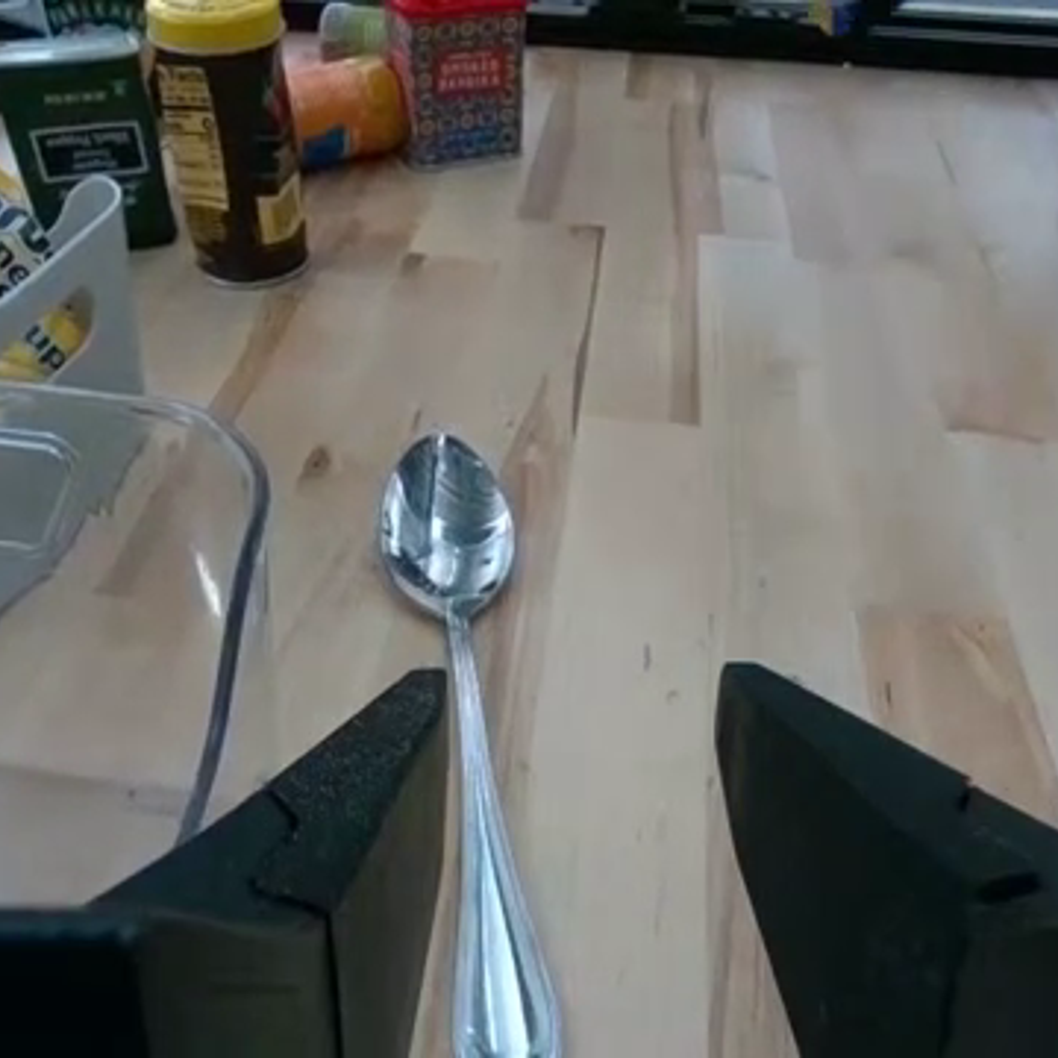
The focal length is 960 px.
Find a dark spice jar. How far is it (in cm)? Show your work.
Location: (218, 83)
Edges: (169, 146), (292, 133)
Span in pixels = √((292 - 169)² + (146 - 133)²) = 124 px
True span ≈ 4.8 cm
Depth = focal length · true span / span in pixels = 960 · 4.8 / 124 = 37.2 cm
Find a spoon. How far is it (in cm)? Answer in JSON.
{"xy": [448, 530], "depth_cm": 27.1}
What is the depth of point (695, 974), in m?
0.197
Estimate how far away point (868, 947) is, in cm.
7.2
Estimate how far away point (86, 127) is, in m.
0.387
